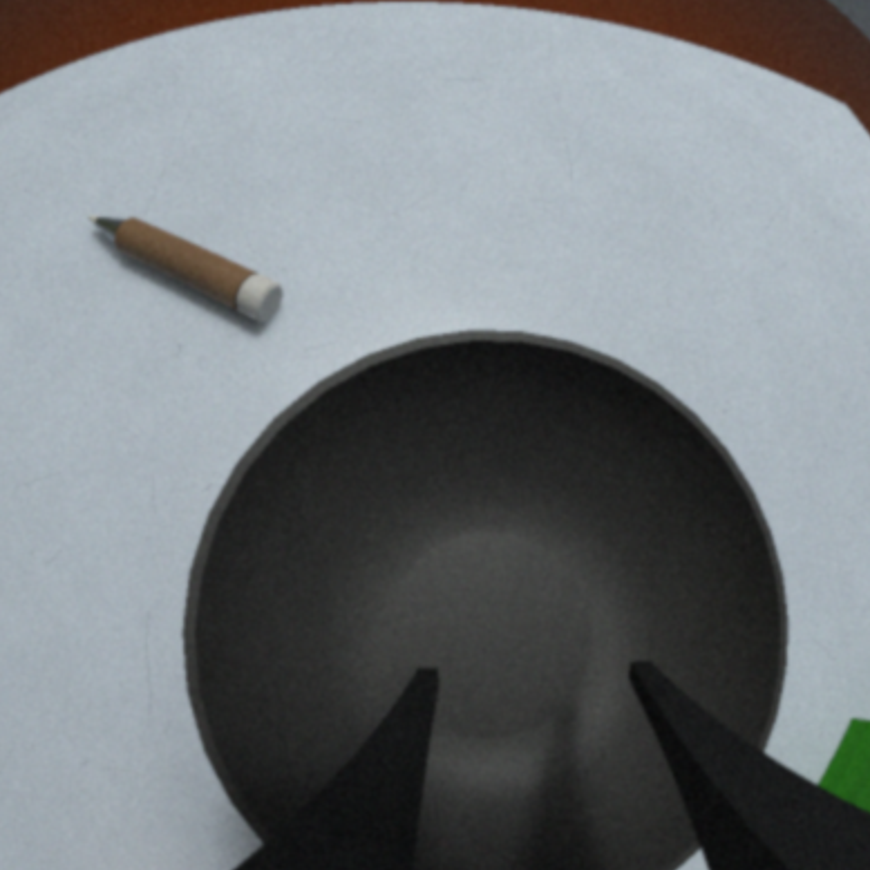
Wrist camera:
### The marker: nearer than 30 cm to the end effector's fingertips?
yes

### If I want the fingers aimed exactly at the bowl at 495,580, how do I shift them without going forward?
left 0.9 cm; up 1.0 cm

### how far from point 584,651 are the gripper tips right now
~4.3 cm

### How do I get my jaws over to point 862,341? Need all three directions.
right 19.1 cm; up 10.8 cm; forward 12.5 cm

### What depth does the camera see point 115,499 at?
~13.7 cm

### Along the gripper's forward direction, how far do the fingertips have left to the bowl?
~4.0 cm

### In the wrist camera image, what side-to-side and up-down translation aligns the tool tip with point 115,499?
left 13.0 cm; up 3.6 cm

